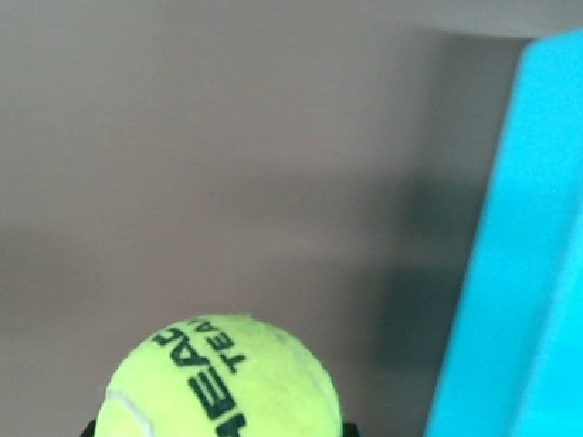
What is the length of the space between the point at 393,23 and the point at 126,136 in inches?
6.36

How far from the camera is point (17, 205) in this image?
305 mm

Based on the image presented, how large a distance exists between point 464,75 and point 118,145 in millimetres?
203

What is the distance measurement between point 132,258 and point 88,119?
0.273ft

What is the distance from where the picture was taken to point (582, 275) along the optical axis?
37.5cm

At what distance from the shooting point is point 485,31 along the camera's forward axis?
32.4cm

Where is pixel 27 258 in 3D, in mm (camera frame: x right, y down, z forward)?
(-155, 24, 312)

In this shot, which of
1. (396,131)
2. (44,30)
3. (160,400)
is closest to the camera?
(160,400)

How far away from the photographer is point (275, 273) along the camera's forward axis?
339 millimetres

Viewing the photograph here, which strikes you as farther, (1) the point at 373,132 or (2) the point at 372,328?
(2) the point at 372,328

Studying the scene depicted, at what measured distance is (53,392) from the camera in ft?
1.097

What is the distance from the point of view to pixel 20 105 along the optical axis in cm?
29.3

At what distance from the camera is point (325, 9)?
0.307 metres

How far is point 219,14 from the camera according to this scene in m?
0.299

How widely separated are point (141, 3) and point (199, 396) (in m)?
0.235

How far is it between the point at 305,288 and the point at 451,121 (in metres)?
0.133

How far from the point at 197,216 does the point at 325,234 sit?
0.078 m

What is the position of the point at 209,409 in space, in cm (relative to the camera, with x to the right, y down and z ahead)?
(-1.9, 4.3, 12.2)

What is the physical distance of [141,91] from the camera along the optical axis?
11.87 inches

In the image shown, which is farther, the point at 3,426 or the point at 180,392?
the point at 3,426

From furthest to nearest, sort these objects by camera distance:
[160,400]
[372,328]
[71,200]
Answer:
[372,328] > [71,200] > [160,400]

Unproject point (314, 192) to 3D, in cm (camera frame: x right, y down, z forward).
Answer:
(1.3, -1.5, 33.0)

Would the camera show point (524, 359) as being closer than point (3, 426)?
Yes
